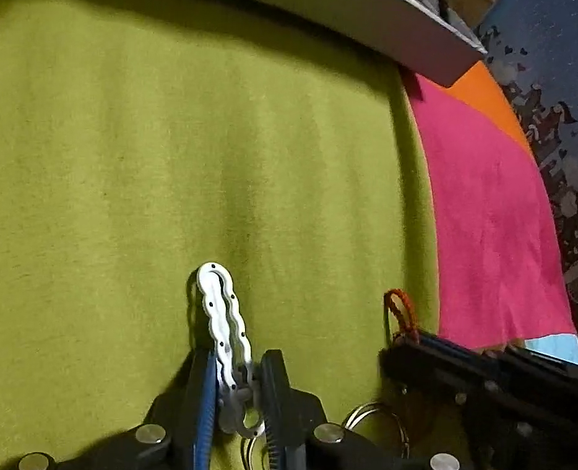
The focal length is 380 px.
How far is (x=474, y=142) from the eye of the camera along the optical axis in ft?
0.775

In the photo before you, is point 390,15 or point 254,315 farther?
point 390,15

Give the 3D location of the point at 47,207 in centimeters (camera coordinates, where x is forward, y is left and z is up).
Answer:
(7.7, 5.7, 0.7)

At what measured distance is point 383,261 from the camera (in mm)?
154

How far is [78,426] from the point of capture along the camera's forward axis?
0.223 feet

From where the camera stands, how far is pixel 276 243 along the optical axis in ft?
0.413

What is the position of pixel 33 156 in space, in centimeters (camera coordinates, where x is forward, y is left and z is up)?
(7.8, 6.2, 2.1)

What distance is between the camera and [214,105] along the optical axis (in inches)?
4.74

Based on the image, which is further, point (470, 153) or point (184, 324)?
point (470, 153)

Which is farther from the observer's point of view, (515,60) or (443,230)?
(515,60)

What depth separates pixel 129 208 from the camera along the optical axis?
0.308 feet

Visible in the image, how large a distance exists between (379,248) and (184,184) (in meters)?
0.084

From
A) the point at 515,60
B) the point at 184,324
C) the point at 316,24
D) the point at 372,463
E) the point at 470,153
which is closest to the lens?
the point at 372,463

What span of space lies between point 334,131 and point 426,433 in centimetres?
13.6

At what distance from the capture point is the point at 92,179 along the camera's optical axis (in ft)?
0.289

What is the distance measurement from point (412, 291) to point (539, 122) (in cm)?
96.6

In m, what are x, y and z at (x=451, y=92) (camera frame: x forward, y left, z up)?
(0.243, -0.118, 0.102)

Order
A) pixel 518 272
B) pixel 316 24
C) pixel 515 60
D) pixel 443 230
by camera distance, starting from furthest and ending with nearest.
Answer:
pixel 515 60 → pixel 518 272 → pixel 443 230 → pixel 316 24

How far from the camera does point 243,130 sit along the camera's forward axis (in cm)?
12.6

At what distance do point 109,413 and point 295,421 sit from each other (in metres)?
0.043

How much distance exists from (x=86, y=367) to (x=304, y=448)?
0.051m

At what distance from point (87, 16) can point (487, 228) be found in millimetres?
243

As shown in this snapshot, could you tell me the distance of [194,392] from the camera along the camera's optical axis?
0.083 m
